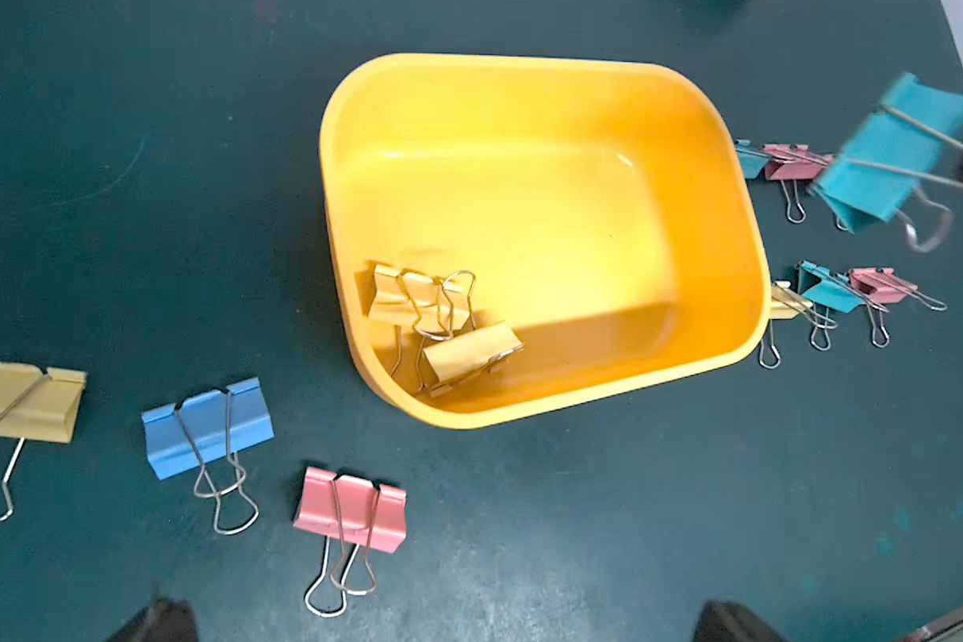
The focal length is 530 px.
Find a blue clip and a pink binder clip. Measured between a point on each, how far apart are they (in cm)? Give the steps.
Blue clip: pixel (197, 417), depth ≈ 23.7 cm
Pink binder clip: pixel (351, 509), depth ≈ 25.0 cm
Gap in the image plane ≈ 7.9 cm
Depth gap = 25.0 - 23.7 = 1.3 cm
Total distance = sqrt(gap in the image plane^2 + depth gap^2) = sqrt(7.9^2 + 1.3^2) = 8.0 cm
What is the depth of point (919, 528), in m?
0.403
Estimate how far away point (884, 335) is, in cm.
42.9
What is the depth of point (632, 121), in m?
0.334
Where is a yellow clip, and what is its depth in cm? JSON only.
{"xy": [39, 420], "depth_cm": 21.1}
